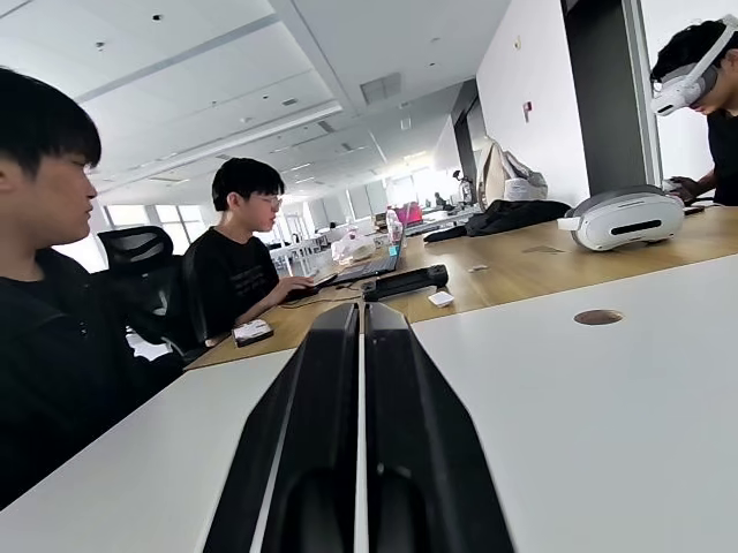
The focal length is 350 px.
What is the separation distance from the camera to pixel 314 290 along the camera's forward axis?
1.10m

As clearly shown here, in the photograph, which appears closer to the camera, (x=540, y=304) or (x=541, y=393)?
(x=541, y=393)

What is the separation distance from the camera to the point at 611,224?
26.27 inches

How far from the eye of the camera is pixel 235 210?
1097mm

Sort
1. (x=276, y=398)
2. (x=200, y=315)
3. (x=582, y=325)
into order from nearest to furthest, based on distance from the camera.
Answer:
(x=276, y=398) → (x=582, y=325) → (x=200, y=315)

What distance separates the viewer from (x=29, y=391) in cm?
43.8

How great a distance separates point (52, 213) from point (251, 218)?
2.061ft

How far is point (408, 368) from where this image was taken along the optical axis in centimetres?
6.7

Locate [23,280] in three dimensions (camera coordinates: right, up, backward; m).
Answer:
(-0.503, 0.024, -0.498)

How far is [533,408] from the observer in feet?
0.95

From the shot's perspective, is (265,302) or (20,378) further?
(265,302)

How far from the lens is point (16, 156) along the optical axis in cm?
45.4

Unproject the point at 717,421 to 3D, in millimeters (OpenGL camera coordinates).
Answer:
(227, -82, -226)

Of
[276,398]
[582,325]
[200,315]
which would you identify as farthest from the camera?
[200,315]

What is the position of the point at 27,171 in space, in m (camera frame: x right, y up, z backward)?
(-0.467, 0.170, -0.465)

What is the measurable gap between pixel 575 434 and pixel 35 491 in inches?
20.76

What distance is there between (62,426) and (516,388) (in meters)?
0.57

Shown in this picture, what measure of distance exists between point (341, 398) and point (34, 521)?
43.7 cm

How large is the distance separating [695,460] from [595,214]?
600mm

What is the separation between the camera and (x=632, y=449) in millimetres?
224

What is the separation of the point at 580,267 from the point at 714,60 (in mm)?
921

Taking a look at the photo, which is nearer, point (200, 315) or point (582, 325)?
point (582, 325)

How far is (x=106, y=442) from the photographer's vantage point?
0.44 m
